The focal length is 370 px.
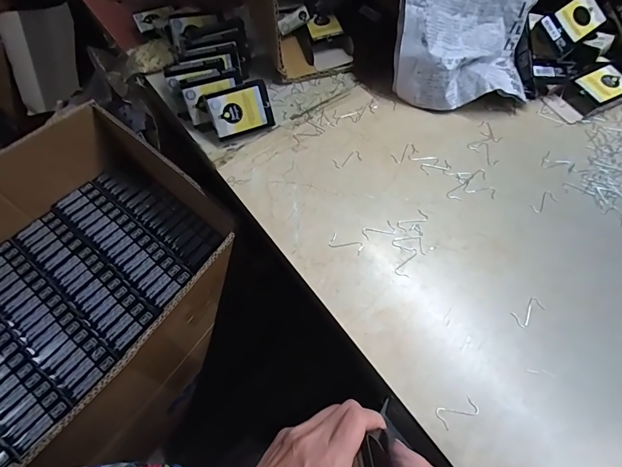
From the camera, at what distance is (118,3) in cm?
61.4

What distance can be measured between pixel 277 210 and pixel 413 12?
27.7cm

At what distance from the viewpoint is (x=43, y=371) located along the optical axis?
0.50m

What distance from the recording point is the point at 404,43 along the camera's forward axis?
0.45 meters

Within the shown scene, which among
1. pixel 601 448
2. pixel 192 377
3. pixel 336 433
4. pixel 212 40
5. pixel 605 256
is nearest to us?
pixel 336 433

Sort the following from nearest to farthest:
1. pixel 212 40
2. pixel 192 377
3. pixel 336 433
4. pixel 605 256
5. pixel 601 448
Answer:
pixel 336 433 → pixel 601 448 → pixel 605 256 → pixel 212 40 → pixel 192 377

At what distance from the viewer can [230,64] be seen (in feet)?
1.53

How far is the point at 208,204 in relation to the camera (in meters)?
0.58

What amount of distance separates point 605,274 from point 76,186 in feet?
2.44

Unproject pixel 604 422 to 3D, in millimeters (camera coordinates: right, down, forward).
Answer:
(249, 160, 317)

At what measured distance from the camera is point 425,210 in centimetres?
41.8

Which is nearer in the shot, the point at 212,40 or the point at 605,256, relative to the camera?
the point at 605,256

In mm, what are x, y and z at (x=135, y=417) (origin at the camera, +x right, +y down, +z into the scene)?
(-230, 242, 490)

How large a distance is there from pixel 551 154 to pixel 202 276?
44.5 cm

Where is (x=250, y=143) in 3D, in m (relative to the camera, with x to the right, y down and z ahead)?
(-0.075, -0.112, 0.465)

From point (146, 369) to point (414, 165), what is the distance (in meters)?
0.39

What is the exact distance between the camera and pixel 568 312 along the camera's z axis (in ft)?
1.19

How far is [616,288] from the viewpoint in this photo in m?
0.38

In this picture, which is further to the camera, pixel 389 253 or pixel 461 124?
pixel 461 124

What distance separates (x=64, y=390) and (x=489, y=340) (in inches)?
20.34

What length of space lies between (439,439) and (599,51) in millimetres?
529

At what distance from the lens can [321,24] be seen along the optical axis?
0.53 meters

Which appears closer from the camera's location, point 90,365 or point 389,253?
point 389,253
